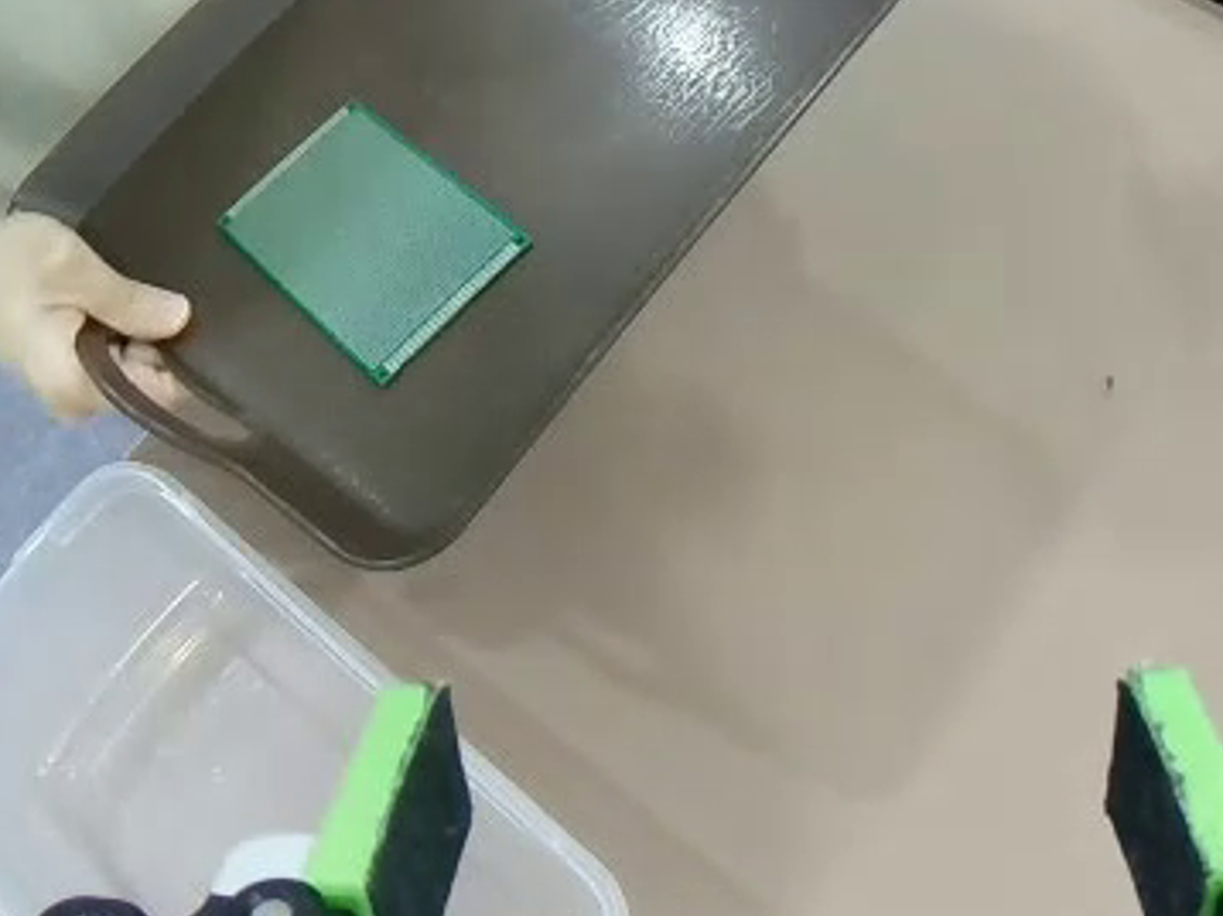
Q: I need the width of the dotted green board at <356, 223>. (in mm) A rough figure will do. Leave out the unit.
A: 87
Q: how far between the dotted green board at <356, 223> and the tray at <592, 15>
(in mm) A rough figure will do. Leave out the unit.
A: 153
